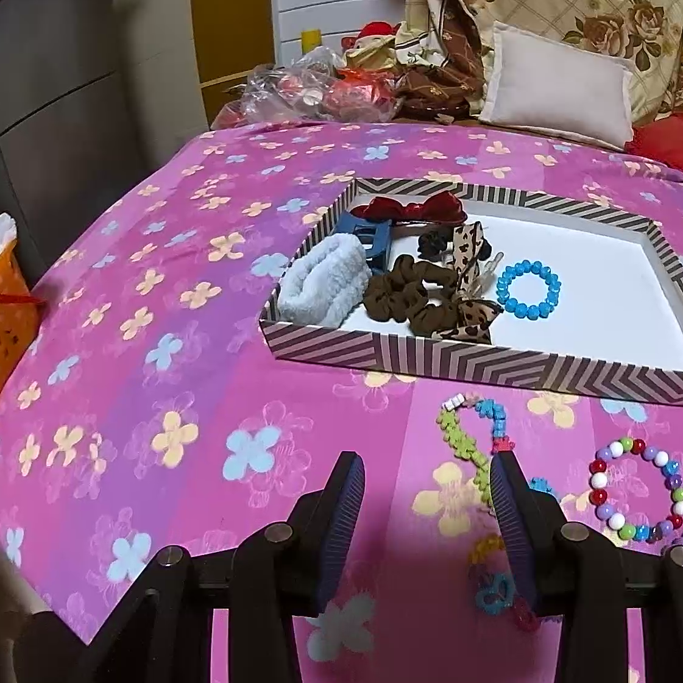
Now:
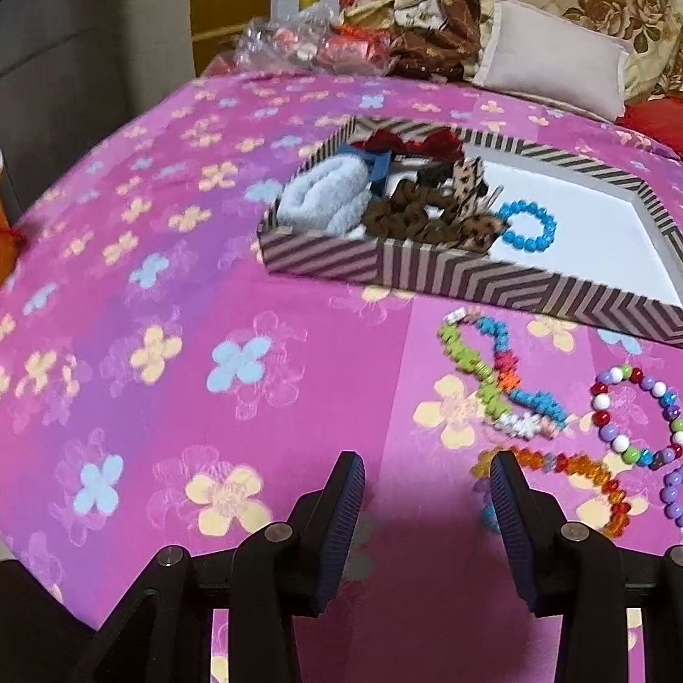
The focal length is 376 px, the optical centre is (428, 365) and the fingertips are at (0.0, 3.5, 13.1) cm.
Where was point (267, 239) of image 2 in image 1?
[270, 330]
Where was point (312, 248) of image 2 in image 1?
[312, 340]
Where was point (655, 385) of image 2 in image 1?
[658, 455]
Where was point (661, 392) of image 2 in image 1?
[664, 462]
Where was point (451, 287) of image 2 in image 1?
[449, 371]
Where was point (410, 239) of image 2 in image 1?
[409, 322]
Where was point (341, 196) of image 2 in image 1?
[339, 280]
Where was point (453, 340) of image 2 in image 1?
[451, 427]
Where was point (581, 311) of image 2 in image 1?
[582, 385]
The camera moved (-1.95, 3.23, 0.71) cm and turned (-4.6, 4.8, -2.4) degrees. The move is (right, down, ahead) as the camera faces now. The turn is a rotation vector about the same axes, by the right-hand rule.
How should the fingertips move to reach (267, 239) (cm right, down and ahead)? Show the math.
In image 1: (270, 330)
Lens distortion: too large to triangulate
Estimated depth ~ 20.3 cm
Right of the camera ~ -9.7 cm
Down from the camera ~ -7.6 cm
Offset = (right, down, depth) - fingertips = (-9.7, -7.6, 20.3) - (0.0, 3.5, 13.1) = (-9.7, -11.1, 7.2) cm
Between the fingers? no
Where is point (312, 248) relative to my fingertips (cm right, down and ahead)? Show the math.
In image 1: (312, 340)
Lens distortion: too large to triangulate
Estimated depth ~ 20.7 cm
Right of the camera ~ -6.9 cm
Down from the camera ~ -6.9 cm
Offset = (right, down, depth) - fingertips = (-6.9, -6.9, 20.7) - (0.0, 3.5, 13.1) = (-6.9, -10.4, 7.6) cm
Between the fingers? no
